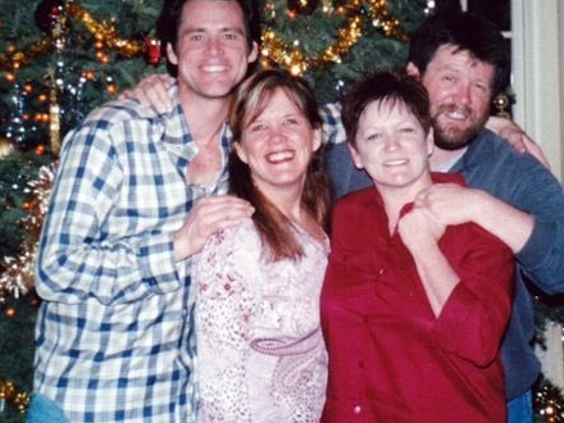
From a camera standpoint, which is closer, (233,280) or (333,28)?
(233,280)

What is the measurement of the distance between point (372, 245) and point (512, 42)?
313cm

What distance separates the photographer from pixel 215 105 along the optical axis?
2127 mm

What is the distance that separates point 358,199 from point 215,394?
0.50 metres

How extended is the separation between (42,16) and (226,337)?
1.85 meters

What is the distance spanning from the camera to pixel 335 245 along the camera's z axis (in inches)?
72.0

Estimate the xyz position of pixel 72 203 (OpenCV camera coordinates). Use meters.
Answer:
(-0.43, -0.02, 1.88)

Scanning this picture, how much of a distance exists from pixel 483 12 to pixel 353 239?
3.19m

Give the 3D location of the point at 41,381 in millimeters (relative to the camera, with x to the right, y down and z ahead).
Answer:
(-536, 379, 2022)

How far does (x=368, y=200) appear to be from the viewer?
6.14ft

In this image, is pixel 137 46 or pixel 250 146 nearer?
pixel 250 146

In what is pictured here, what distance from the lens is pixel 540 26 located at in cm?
445

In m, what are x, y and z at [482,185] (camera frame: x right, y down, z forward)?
(0.47, -0.06, 2.12)

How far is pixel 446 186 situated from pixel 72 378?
904 millimetres

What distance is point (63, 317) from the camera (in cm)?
199

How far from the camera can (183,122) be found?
2.09 meters

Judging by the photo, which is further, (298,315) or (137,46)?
(137,46)

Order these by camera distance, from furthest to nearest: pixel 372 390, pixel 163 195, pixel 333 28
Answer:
pixel 333 28 → pixel 163 195 → pixel 372 390

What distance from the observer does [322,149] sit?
2112 mm

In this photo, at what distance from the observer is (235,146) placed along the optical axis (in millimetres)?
1959

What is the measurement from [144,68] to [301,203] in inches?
51.8

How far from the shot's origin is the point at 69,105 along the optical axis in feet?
10.9

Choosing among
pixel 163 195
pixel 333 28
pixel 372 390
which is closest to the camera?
pixel 372 390
